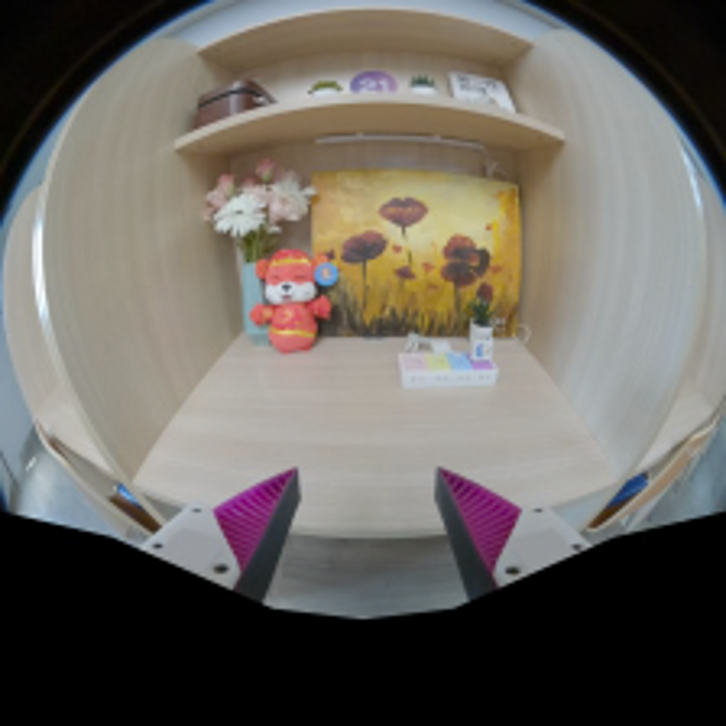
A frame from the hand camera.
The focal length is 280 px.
> How far does the camera sit from the shelf at x=364, y=121 in inches?
16.1 in
> Let me know the depth of the white power strip at x=445, y=367. In inches, please.
19.4 in
> Is the distance from the camera to the wooden desk at x=325, y=439 smaller than the distance from the camera to the small charger at x=439, y=345?
Yes
> Say which is more distant from the camera: point x=432, y=354 or point x=588, y=273.
Point x=432, y=354
> camera to point x=306, y=277 distance pls
In inches, please.
22.8 in
> Would you say point x=419, y=575 sits under 50 in away from the camera?
Yes
> Let me know whether point x=160, y=173 is farther from the camera than 6 in.
Yes
> Report the depth value at point x=299, y=286. In inches, please.
22.4 in
